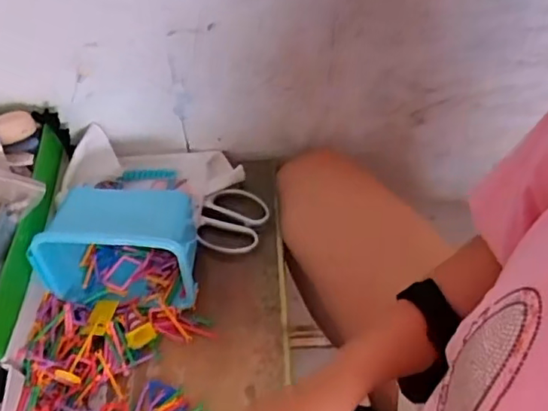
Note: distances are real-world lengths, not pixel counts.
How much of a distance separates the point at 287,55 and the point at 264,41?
0.108 ft

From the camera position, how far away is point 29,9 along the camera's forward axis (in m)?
0.687

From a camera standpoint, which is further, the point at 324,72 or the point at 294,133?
the point at 294,133

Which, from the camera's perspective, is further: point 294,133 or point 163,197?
point 294,133

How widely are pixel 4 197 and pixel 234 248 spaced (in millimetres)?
267

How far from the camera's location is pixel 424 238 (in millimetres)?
716

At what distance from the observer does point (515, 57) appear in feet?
2.199

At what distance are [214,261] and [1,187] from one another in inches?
10.27

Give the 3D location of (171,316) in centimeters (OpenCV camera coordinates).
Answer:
(-12.0, 12.8, 66.2)

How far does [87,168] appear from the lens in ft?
2.464

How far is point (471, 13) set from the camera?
616 mm

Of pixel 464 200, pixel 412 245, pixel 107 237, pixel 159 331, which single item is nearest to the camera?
pixel 107 237

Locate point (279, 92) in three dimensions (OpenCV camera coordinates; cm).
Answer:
(0.7, -14.3, 70.4)

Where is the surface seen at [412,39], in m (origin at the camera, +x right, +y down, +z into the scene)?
(0.158, -0.189, 0.634)

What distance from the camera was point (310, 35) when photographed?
2.084ft

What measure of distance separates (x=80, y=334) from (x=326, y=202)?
329mm

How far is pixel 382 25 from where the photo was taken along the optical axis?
2.021 ft

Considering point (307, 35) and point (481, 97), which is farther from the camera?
point (481, 97)

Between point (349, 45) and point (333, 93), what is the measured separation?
7.8 cm

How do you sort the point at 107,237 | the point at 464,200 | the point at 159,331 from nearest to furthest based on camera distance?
the point at 107,237, the point at 159,331, the point at 464,200

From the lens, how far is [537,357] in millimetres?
246

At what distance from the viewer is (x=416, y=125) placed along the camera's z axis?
76.0 centimetres

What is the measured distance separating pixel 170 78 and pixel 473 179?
1.565 feet
